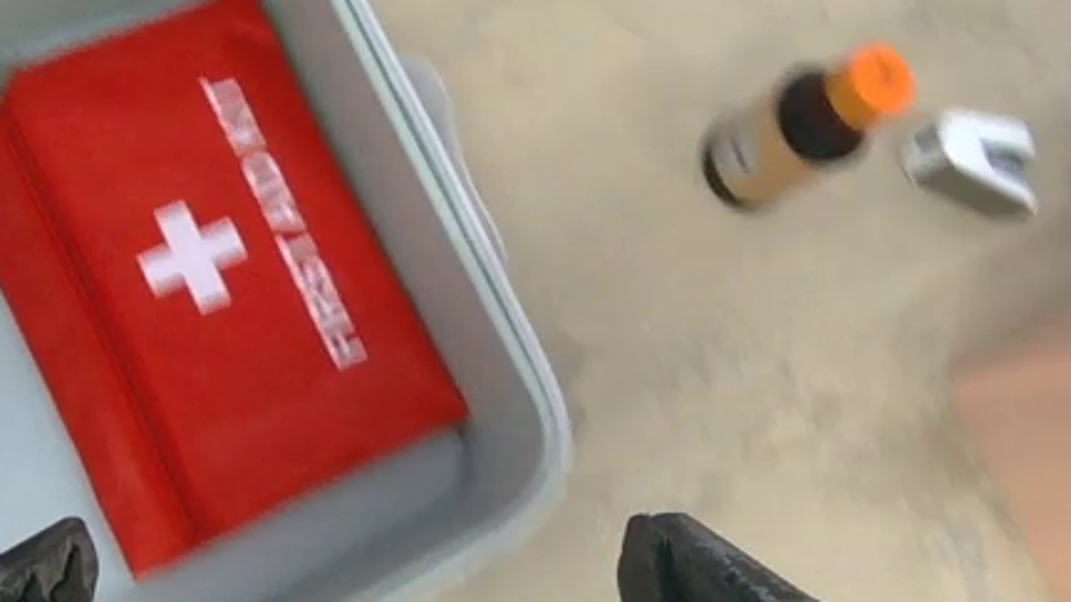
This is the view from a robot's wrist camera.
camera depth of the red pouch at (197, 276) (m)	0.385
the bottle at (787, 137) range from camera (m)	0.438
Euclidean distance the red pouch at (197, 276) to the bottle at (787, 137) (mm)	245
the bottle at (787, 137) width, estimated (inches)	1.5
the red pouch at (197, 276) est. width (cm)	12.7
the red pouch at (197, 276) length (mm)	182
